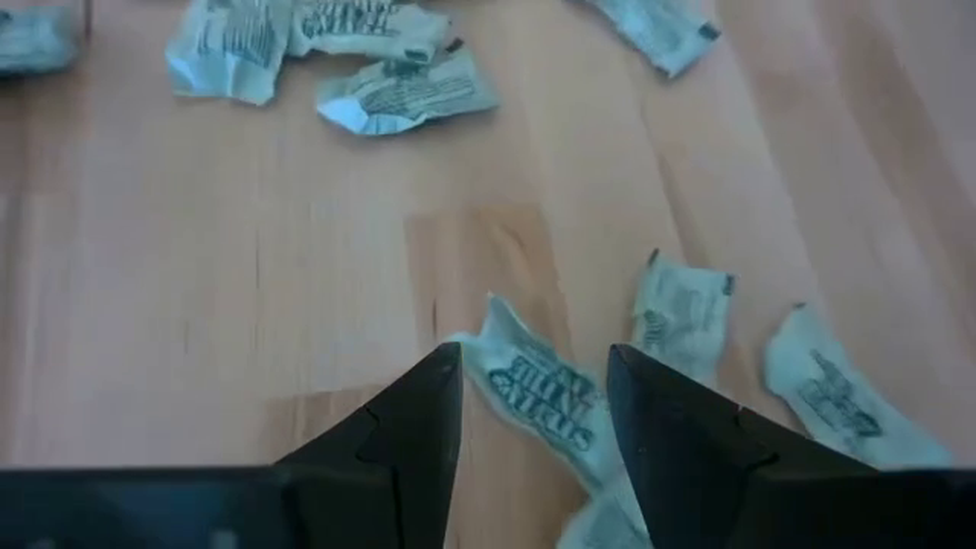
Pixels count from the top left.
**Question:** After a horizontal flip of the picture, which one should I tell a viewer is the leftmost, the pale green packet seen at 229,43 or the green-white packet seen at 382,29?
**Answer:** the green-white packet

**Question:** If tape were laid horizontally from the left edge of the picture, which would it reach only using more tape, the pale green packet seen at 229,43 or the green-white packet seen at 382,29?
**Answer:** the green-white packet

